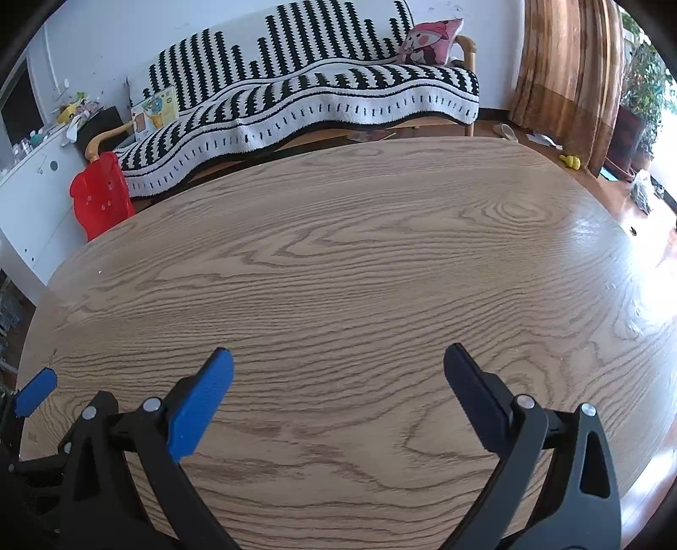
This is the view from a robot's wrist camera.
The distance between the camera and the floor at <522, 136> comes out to 132.2 cm.
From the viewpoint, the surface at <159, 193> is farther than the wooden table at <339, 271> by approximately 57.0 cm.
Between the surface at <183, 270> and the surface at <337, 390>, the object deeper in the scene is the surface at <183, 270>.
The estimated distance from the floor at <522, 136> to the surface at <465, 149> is 171.0 cm.
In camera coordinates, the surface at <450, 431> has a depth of 13.0 cm.
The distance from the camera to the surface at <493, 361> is 15.2 cm.
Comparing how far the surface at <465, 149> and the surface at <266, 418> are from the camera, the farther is the surface at <465, 149>.
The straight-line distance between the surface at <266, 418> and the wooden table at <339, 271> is 13.0 cm.
